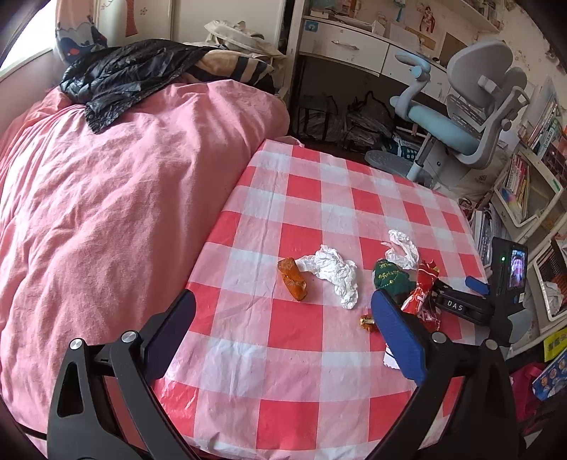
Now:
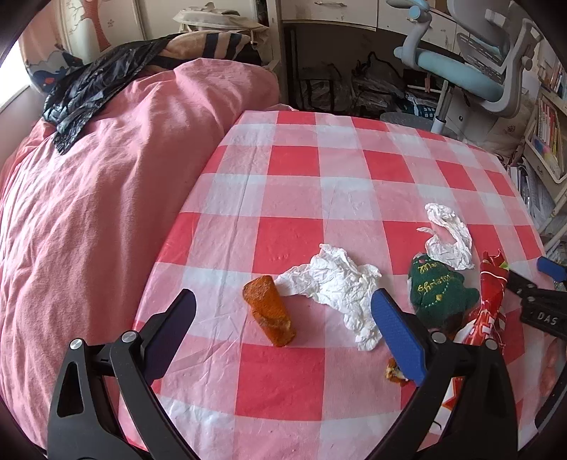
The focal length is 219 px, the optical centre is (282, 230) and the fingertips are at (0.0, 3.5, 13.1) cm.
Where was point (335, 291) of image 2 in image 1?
[330, 271]
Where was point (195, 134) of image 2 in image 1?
[232, 152]
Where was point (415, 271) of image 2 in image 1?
[377, 267]
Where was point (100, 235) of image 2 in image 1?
[163, 214]
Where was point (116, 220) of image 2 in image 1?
[176, 206]
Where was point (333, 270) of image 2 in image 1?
[330, 259]
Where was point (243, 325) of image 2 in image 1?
[274, 287]
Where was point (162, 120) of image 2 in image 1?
[206, 133]
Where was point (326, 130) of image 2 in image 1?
[327, 168]
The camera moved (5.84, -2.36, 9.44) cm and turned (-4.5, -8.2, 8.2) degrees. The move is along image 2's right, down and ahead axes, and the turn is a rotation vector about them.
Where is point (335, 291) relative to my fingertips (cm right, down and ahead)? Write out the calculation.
Match in image 1: (330, 271)
Lens distortion: small
Without the rotation = (330, 271) rotated by (4.5, 8.2, -8.2) degrees = (368, 245)
Shift in y = 245 - 291 = -46 px
Pixels from centre = 245 - 230 = 15 px
Depth = (focal length * move down - pixels from centre * move ahead) / shift = (219 * (-2.36) - 15 * 9.44) / (-46) = (-516.84 - 141.6) / (-46) = -658.44 / (-46) = 14.3 cm
Right of the camera ≈ 3.6 cm
Down from the camera ≈ 4.2 cm
From the fingertips = (right, down, depth) - fingertips = (3.6, 4.2, 14.3) - (0.0, 3.5, 13.1) = (3.6, 0.7, 1.2) cm
Between the fingers? maybe
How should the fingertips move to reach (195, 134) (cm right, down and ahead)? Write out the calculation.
Match in image 1: (232, 152)
Lens distortion: too large to triangulate
Depth ≈ 24.9 cm
Right of the camera ≈ -11.3 cm
Down from the camera ≈ -12.4 cm
From the fingertips = (right, down, depth) - fingertips = (-11.3, -12.4, 24.9) - (0.0, 3.5, 13.1) = (-11.3, -15.9, 11.8) cm
Between the fingers? no
